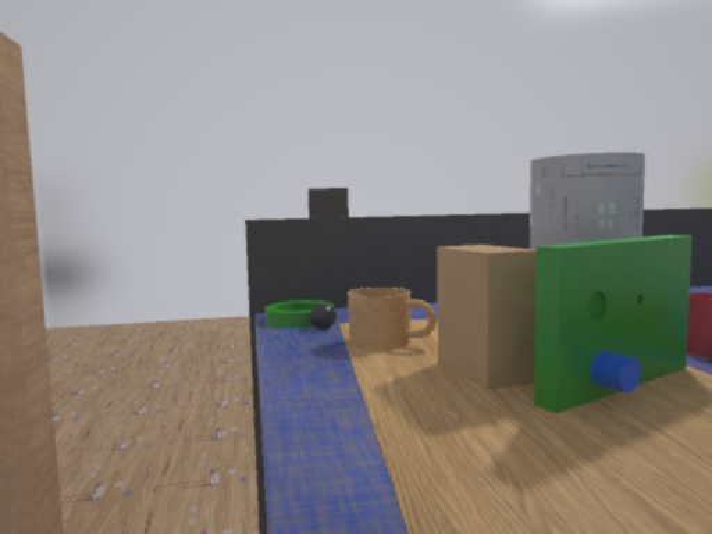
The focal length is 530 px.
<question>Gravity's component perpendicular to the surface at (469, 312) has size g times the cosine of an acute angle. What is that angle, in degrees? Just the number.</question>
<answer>90</answer>
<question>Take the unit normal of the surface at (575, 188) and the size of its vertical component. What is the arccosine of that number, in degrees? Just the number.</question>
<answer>90</answer>
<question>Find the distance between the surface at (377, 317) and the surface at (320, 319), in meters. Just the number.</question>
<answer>0.138</answer>
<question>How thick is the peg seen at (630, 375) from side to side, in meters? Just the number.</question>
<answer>0.031</answer>
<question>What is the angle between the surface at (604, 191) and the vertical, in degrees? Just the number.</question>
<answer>0</answer>
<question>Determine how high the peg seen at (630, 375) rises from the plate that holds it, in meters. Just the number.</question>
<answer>0.027</answer>
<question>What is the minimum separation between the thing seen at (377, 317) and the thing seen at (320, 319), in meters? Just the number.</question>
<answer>0.061</answer>
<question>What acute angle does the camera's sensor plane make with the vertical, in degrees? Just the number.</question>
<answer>6</answer>
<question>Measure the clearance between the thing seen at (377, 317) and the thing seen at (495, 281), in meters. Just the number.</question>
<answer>0.051</answer>
